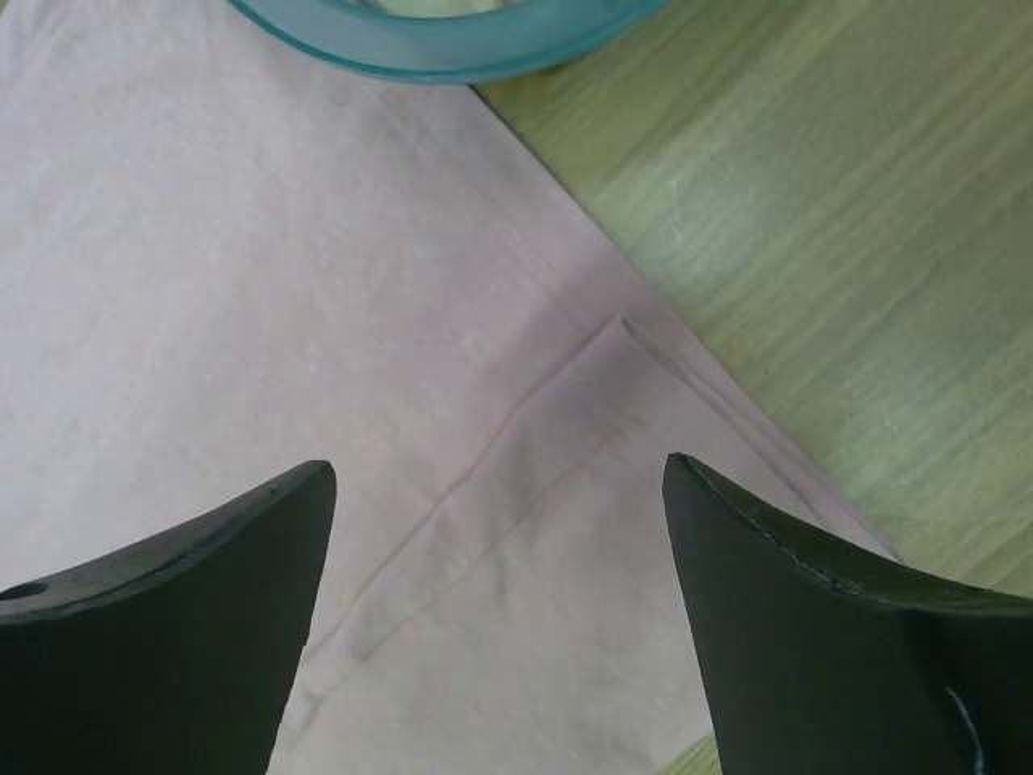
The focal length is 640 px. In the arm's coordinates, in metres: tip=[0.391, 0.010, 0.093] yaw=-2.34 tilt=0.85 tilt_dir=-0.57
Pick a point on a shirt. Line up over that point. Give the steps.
Shirt: at (557, 323)
Going straight down, the gripper lands at: (550, 440)
Gap right in the picture ~ 0.003 m
Gap up in the picture ~ 0.038 m
Picture right, in the arm's axes = (cos(yaw), sin(yaw)) = (cos(-2.34), sin(-2.34)) = (-0.696, -0.718)
Picture up, in the arm's axes = (-sin(yaw), cos(yaw)) = (0.718, -0.696)
Move = gap right * picture right + gap up * picture up = 0.003 * (-0.696, -0.718) + 0.038 * (0.718, -0.696) = (0.025, -0.029) m
New position = tip + move = (0.391, 0.010) + (0.025, -0.029) = (0.416, -0.019) m
Distance to move = sqrt(0.025**2 + (-0.029)**2) = 0.038 m
Lined up to begin with (within 0.02 m)? 0.038 >= 0.02, so no
